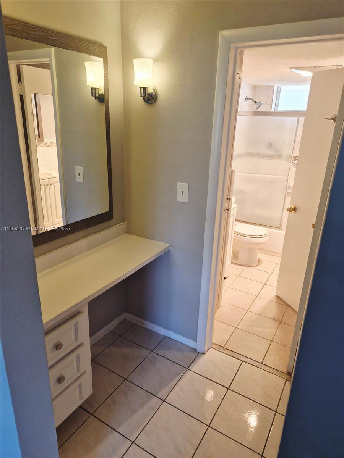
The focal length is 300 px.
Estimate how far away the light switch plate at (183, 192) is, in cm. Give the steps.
Edges: (182, 182), (182, 202)
True span ≈ 13.0 cm
Span in the image = 202 − 182 = 20 px
Depth = focal length × true span ÷ span in the image = 300 × 13.0 ÷ 20 = 195.0 cm
